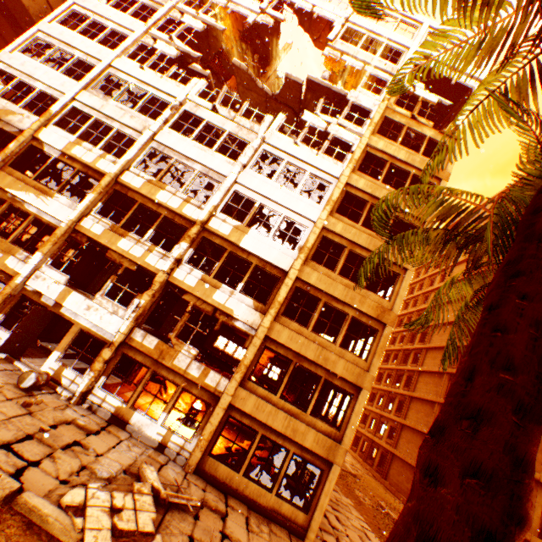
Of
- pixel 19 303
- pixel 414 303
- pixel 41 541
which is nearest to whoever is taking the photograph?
pixel 41 541

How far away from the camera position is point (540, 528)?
1533cm

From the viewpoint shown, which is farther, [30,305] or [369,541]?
[30,305]

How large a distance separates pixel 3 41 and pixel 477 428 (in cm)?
3607

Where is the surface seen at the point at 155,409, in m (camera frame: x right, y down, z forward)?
(-5.62, 6.73, 13.16)

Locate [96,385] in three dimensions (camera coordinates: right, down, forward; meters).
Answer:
(-6.87, 4.51, 10.65)

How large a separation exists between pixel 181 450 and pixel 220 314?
5256 mm

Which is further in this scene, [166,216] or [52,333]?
[52,333]

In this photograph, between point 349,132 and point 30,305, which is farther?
point 30,305

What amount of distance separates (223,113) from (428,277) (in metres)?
38.5

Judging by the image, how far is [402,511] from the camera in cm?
108

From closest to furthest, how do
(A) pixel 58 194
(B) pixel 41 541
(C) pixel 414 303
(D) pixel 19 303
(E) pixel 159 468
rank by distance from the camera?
(B) pixel 41 541, (E) pixel 159 468, (D) pixel 19 303, (A) pixel 58 194, (C) pixel 414 303

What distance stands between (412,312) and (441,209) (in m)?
41.5

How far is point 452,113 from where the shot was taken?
2017cm

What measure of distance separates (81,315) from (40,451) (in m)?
5.52

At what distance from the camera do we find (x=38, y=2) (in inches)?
695

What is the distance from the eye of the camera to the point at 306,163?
14.7 meters

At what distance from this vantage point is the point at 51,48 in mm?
16859

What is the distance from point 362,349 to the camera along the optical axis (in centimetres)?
1360

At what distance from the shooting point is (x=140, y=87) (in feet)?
50.4

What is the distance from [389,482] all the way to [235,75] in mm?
38742

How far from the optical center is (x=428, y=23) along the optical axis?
62.1 ft

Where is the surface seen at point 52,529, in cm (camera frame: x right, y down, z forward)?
(-420, 498, 521)
